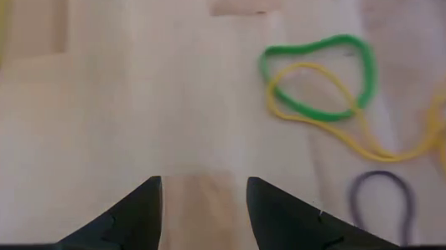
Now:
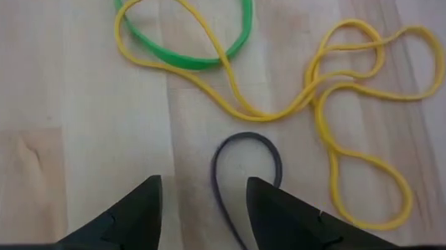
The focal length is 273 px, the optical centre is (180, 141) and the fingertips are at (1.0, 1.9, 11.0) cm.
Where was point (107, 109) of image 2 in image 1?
[264, 155]
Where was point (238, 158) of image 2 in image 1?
[373, 192]
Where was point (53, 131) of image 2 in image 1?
[226, 173]
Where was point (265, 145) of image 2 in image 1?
[395, 181]
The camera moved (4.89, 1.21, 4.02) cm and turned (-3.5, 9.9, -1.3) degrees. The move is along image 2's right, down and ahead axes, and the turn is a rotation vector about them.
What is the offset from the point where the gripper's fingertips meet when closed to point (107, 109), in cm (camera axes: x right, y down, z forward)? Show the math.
Match in image 1: (264, 155)
Lens distortion: small
With the camera's turn undone = (264, 155) rotated by (3.5, -9.9, 1.3) degrees = (214, 139)
Parallax in x = 214 − 107 = 107 px
Pixels from centre = 214 − 180 = 34 px
Depth = (focal length × move right − pixels from centre × move ahead) ÷ parallax = (273 × 4.89 − 34 × 4.02) ÷ 107 = (1334.97 − 136.68) ÷ 107 = 1198.29 ÷ 107 = 11.2 cm
Right of the camera = (x − centre x) × depth ÷ focal length = (107 − 180) × 11.2 ÷ 273 = -3.0 cm
Down from the camera = (y − centre y) × depth ÷ focal length = (109 − 141) × 11.2 ÷ 273 = -1.3 cm
From the fingertips = (right, down, depth) − fingertips = (-3.0, -1.3, 11.2) − (1.0, 1.9, 11.0) = (-4.0, -3.2, 0.2) cm
Between the fingers? no
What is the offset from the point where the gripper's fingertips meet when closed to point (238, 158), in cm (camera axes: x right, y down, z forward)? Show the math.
Match in image 1: (373, 192)
Lens distortion: small
With the camera's turn undone = (373, 192) rotated by (3.5, -9.9, 1.3) degrees = (307, 174)
Parallax in x = 307 − 238 = 69 px
Pixels from centre = 307 − 180 = 127 px
Depth = (focal length × move right − pixels from centre × move ahead) ÷ parallax = (273 × 4.89 − 127 × 4.02) ÷ 69 = (1334.97 − 510.54) ÷ 69 = 824.43 ÷ 69 = 11.9 cm
Right of the camera = (x − centre x) × depth ÷ focal length = (238 − 180) × 11.9 ÷ 273 = 2.5 cm
Down from the camera = (y − centre y) × depth ÷ focal length = (158 − 141) × 11.9 ÷ 273 = 0.7 cm
From the fingertips = (right, down, depth) − fingertips = (2.5, 0.7, 11.9) − (1.0, 1.9, 11.0) = (1.5, -1.2, 0.9) cm
Between the fingers? maybe
